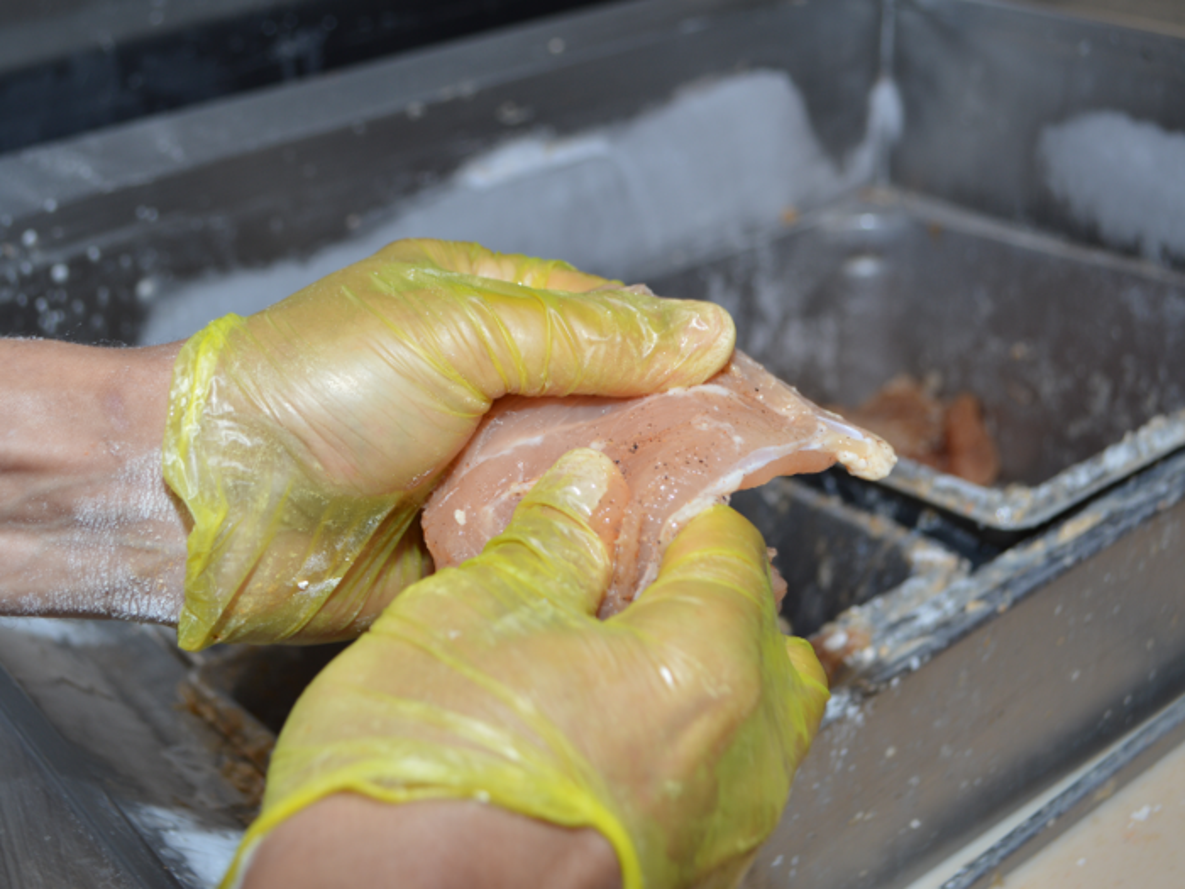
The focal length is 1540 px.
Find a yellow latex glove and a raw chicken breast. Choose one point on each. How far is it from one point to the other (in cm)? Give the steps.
Yellow latex glove: at (383, 419), depth ~ 45.0 cm
Raw chicken breast: at (650, 461), depth ~ 45.2 cm
Gap in the image plane ~ 7.9 cm
Depth gap = 45.2 - 45.0 = 0.2 cm
Distance = sqrt(gap in the image plane**2 + depth gap**2) = sqrt(7.9**2 + 0.2**2) = 7.9 cm
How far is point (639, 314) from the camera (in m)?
0.466
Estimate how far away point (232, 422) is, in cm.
44.2
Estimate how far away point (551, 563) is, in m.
0.407
